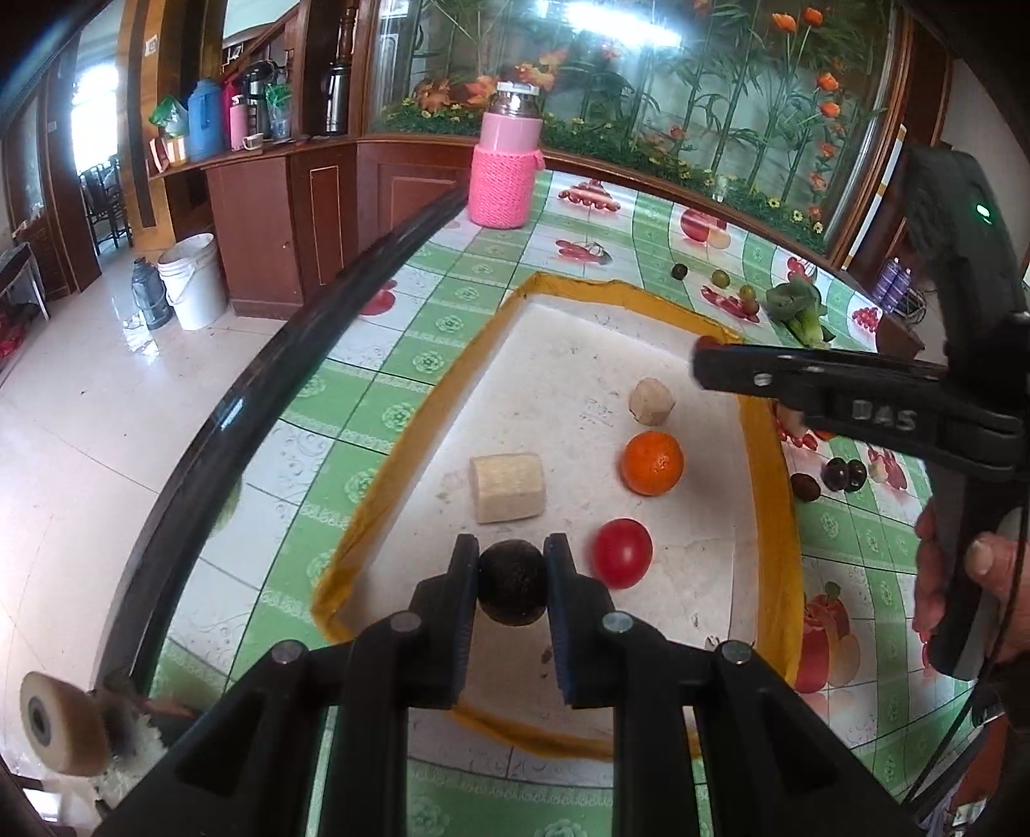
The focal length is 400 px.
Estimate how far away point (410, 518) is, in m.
0.18
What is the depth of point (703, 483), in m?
0.23
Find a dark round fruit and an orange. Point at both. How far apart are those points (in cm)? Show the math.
Dark round fruit: at (513, 573), depth: about 10.8 cm
Orange: at (652, 457), depth: about 19.9 cm
Difference across the image: about 8.0 cm
Depth difference = 19.9 - 10.8 = 9.1 cm
Total distance = sqrt(difference across the image^2 + depth difference^2) = sqrt(8.0^2 + 9.1^2) = 12.1 cm
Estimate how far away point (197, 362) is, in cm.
121.0
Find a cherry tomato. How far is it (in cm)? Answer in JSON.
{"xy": [624, 550], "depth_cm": 16.4}
